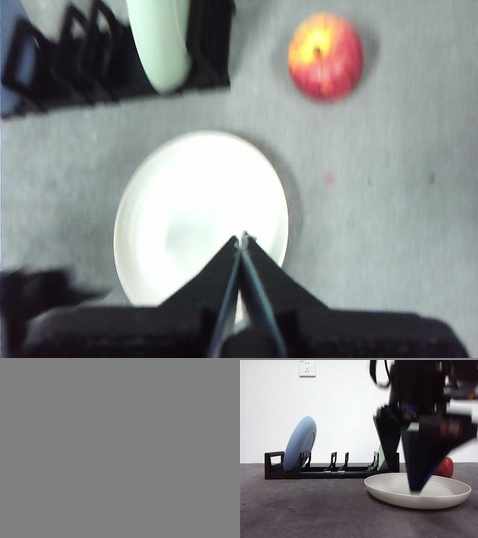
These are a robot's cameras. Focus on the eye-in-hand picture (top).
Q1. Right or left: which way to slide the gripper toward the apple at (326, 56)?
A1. Right

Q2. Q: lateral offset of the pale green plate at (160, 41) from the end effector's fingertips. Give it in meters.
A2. Left by 0.075 m

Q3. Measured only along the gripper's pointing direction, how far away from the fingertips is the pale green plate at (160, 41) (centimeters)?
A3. 21.6 cm

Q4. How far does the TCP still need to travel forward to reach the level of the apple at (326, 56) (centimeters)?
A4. 22.2 cm

